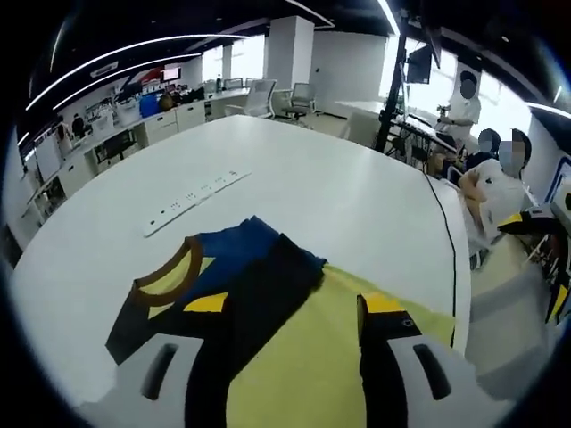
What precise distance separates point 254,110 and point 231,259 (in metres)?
2.161

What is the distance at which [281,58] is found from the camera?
2.957m

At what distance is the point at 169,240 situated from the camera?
0.914 feet

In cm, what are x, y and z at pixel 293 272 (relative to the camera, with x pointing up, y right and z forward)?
(-7.6, 0.0, 24.5)

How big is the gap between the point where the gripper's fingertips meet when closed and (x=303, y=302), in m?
0.115

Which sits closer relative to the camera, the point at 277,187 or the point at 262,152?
the point at 277,187

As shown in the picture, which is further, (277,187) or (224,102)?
(224,102)

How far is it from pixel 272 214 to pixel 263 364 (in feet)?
0.820

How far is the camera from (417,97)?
2735 mm

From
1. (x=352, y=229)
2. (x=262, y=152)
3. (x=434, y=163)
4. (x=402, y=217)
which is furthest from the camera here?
(x=434, y=163)

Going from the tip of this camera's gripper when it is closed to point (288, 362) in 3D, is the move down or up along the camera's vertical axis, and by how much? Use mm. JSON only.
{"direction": "down", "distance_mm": 113}

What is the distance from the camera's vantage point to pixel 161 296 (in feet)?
0.648

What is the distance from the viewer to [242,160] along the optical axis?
19.89 inches

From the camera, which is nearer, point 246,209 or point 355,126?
point 246,209

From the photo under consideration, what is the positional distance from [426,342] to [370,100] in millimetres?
4872

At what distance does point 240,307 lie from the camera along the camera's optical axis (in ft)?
0.676

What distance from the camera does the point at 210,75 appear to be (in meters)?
4.673

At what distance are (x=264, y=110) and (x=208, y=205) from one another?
214.8 cm

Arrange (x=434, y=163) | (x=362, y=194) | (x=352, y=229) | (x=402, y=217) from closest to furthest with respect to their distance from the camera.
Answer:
(x=352, y=229) < (x=402, y=217) < (x=362, y=194) < (x=434, y=163)

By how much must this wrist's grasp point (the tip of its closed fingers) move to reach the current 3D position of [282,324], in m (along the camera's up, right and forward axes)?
(-0.079, -0.011, 0.074)

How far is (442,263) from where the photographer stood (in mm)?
271

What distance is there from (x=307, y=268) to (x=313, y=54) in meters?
5.357

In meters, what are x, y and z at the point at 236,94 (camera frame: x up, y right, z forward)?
(1.806, -0.843, 2.287)

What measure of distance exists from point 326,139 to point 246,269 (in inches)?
23.86

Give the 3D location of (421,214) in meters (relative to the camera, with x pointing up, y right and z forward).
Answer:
(0.003, 0.306, 0.377)

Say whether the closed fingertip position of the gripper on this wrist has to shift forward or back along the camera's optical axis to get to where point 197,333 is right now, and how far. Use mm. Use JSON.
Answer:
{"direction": "back", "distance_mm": 58}

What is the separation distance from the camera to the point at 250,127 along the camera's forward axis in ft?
2.540
